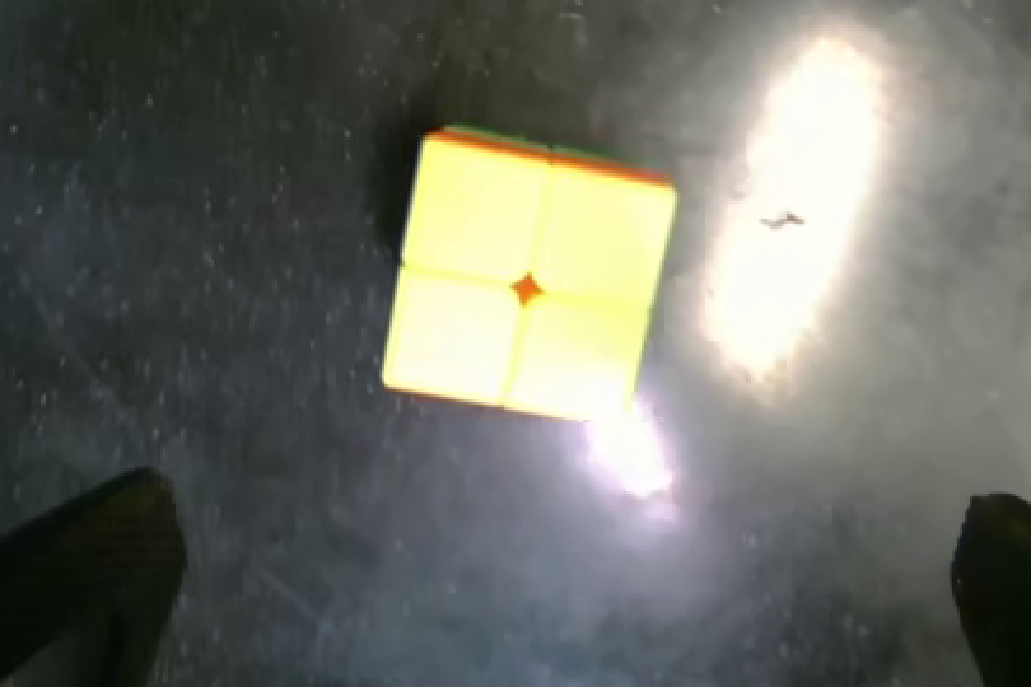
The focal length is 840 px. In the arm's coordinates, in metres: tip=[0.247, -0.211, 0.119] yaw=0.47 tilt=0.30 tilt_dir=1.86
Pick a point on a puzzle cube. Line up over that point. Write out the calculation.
Puzzle cube: pixel (535, 270)
Where the gripper would land: (565, 313)
Gap right in the picture ≈ -0.006 m
Gap up in the picture ≈ 0.009 m
Picture right, in the arm's axes = (cos(yaw), sin(yaw)) = (cos(0.47), sin(0.47)) = (0.892, 0.453)
Picture up, in the arm's axes = (-sin(yaw), cos(yaw)) = (-0.453, 0.892)
Move = gap right × picture right + gap up × picture up = -0.006 × (0.892, 0.453) + 0.009 × (-0.453, 0.892) = (-0.009, 0.005) m
Goal = tip + move = (0.247, -0.211) + (-0.009, 0.005) = (0.238, -0.206) m
Length of the move = √((-0.009)² + 0.005²) = 0.010 m
Lined up before moving (within 0.02 m)? 0.010 < 0.02, so yes
